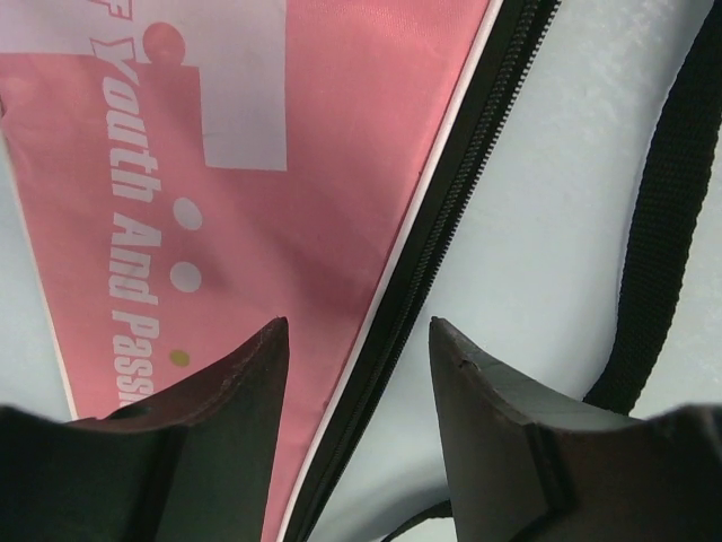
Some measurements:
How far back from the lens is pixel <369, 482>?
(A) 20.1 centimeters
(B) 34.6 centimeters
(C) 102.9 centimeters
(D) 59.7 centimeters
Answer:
A
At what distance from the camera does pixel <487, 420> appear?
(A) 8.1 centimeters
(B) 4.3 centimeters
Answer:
A
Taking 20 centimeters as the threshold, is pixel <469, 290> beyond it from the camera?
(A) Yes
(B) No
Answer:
B
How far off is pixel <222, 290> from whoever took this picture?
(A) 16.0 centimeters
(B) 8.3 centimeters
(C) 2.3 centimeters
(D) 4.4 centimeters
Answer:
A
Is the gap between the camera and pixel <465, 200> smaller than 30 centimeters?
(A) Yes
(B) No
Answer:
A
